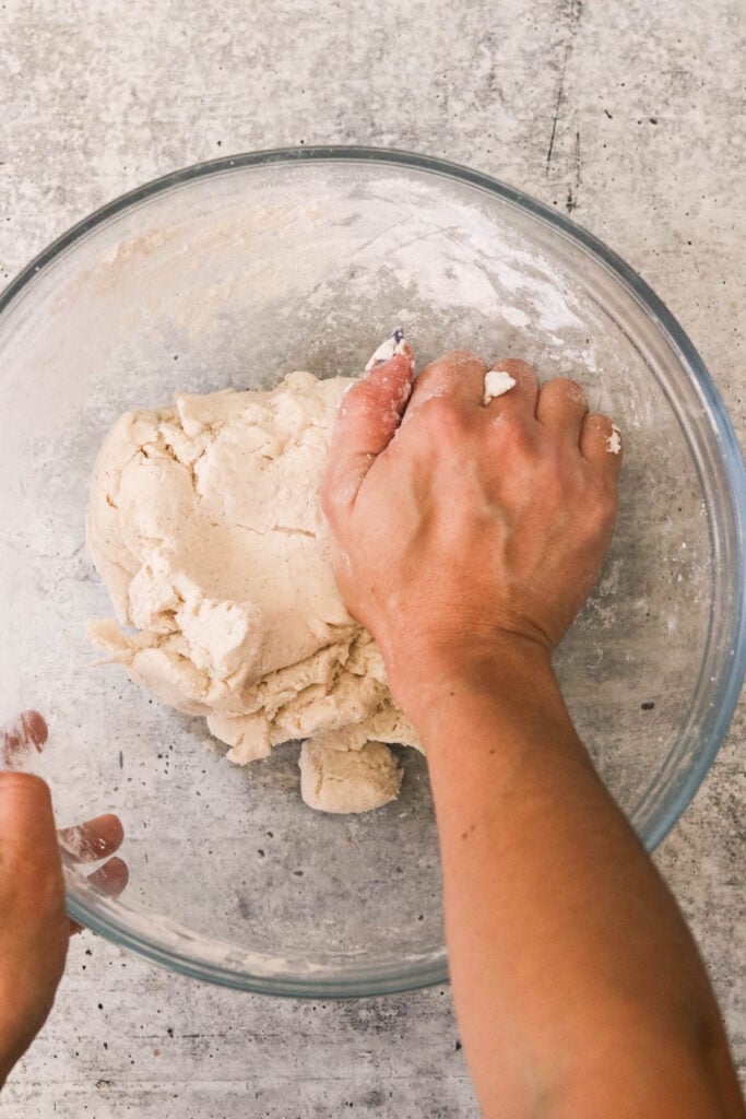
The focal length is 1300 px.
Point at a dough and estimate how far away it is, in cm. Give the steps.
Location: (241, 585)
Endpoints: (168, 410), (339, 809)
Apparent size = sqrt((339 - 168)**2 + (809 - 410)**2) = 434 px
True size ~ 15.5 cm
Depth = focal length * true size / apparent size = 1300 * 15.5 / 434 = 46.4 cm
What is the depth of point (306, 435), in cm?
46.2
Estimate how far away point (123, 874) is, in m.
0.483
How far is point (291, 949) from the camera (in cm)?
48.2
